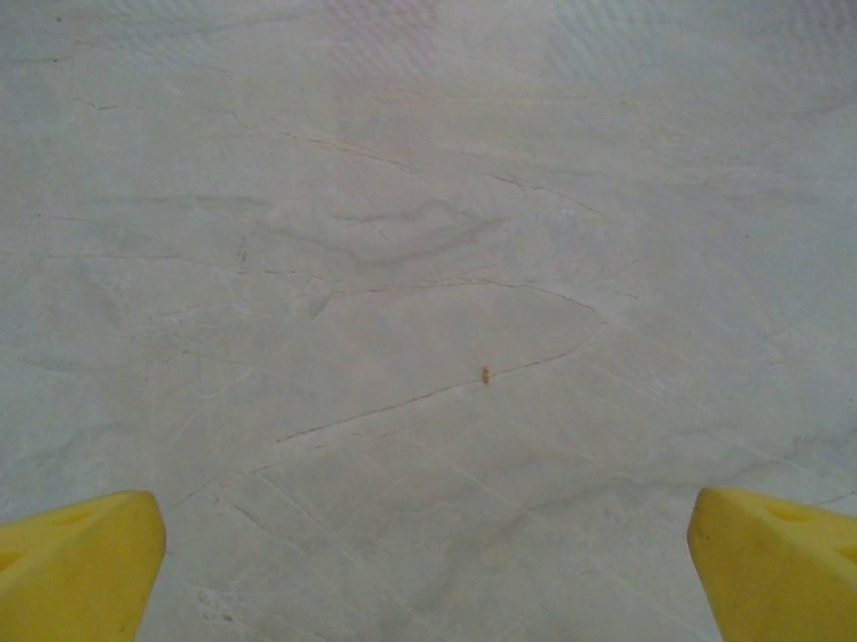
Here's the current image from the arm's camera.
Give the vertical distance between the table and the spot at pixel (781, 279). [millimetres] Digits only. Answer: 0
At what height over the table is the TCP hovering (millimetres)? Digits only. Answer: 51
